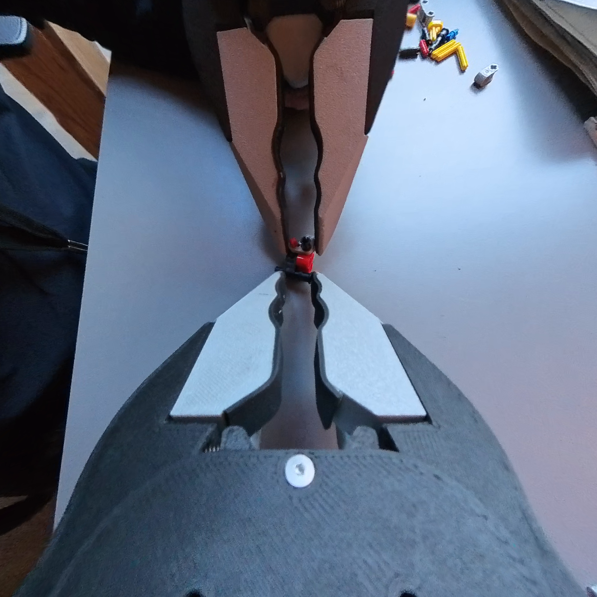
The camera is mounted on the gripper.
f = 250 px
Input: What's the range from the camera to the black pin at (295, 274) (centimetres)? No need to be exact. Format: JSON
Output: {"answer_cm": 15}
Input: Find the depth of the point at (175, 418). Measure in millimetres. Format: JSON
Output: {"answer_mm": 63}
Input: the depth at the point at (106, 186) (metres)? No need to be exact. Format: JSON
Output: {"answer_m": 0.20}
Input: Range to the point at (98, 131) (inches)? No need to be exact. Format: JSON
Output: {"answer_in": 32}
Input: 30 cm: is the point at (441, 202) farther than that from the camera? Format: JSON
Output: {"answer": false}
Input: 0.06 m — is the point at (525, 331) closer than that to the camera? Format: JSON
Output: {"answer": false}
